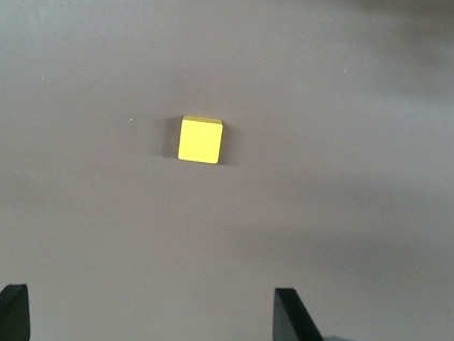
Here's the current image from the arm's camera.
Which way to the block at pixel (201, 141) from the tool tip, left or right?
right
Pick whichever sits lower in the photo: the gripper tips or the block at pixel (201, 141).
the gripper tips
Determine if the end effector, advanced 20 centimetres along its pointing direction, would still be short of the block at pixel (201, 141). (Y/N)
Y
